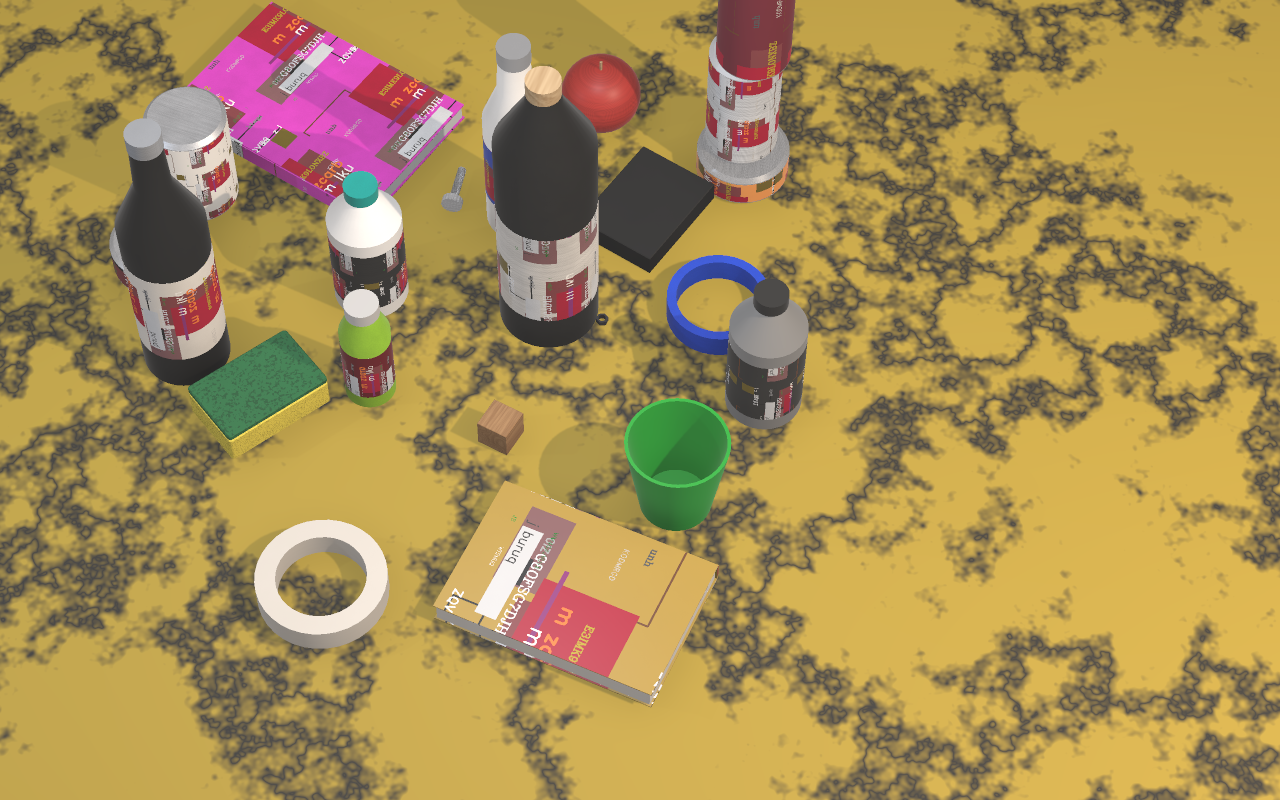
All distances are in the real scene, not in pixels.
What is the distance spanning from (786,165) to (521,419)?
0.36 meters

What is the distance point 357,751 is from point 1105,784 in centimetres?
60.2

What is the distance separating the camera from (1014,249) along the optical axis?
2.61m

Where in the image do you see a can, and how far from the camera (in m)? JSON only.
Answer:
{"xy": [740, 114], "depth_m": 2.557}

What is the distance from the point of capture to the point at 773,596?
2.40 metres

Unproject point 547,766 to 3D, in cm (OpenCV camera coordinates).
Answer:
(-7.4, 29.5, 231.4)

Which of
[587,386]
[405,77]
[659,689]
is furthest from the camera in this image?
[405,77]

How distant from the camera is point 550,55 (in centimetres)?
273.6

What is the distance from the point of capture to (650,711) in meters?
2.34

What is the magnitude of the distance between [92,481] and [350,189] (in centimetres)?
33.4

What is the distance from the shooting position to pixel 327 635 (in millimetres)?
2356

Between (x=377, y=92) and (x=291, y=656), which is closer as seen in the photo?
(x=291, y=656)

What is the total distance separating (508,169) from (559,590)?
35.0cm

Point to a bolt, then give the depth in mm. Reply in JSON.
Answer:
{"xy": [453, 197], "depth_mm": 2615}

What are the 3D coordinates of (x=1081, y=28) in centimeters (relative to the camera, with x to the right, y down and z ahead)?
(42.4, -35.7, 276.2)

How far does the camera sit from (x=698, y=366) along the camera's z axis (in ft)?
8.32

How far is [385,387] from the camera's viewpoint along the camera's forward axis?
249.2cm

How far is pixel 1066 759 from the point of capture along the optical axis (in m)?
2.32

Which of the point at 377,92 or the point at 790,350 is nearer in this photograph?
the point at 790,350
